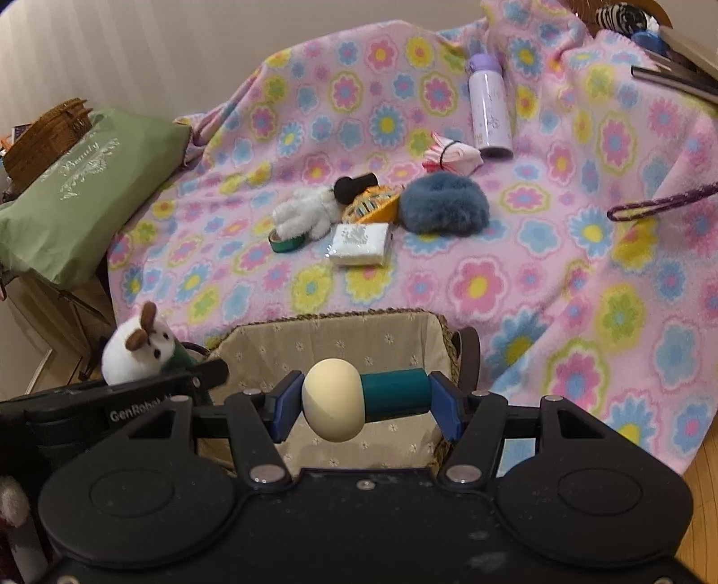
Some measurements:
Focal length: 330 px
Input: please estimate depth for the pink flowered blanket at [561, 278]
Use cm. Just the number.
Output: 28.1
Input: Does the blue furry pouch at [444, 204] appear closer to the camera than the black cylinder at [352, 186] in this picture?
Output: Yep.
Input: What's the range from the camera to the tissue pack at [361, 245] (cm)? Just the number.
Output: 34.1
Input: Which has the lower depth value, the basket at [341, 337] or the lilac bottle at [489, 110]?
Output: basket
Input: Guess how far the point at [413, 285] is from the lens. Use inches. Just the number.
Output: 13.0
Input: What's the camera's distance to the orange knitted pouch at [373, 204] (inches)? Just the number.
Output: 14.8
